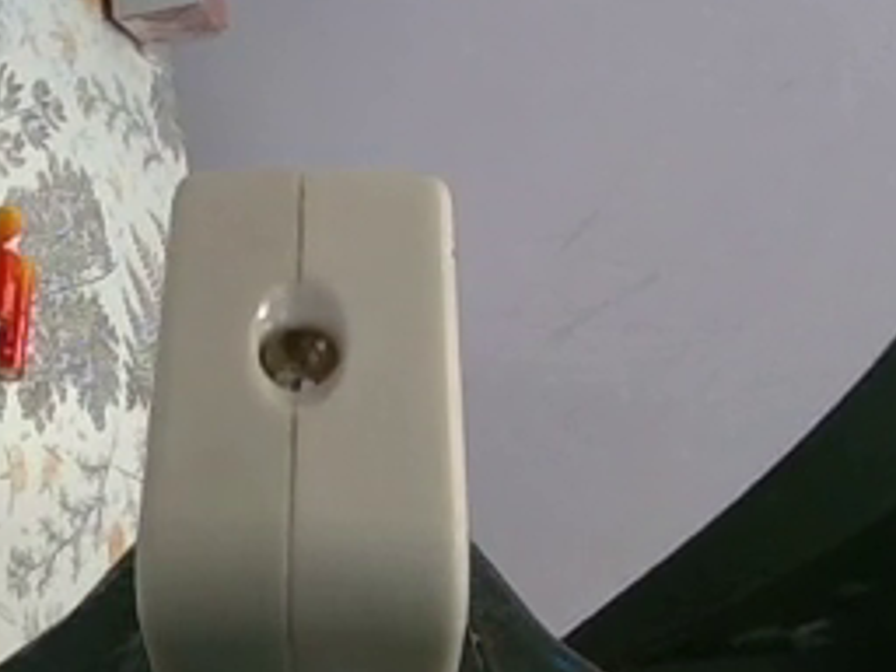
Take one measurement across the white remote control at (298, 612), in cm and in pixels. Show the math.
Real span: about 2.0 cm
Edge pixels: (141, 612), (463, 612)
Span in pixels = 463 - 141 = 322 px
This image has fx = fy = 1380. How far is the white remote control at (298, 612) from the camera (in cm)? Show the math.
Distance from the camera = focal length * real span / span in pixels = 1380 * 2.0 / 322 = 8.6 cm
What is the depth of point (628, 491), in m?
0.748
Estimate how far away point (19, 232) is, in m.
0.479
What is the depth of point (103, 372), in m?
0.547
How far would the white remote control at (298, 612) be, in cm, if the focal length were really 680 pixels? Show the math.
Distance from the camera = focal length * real span / span in pixels = 680 * 2.0 / 322 = 4.2 cm
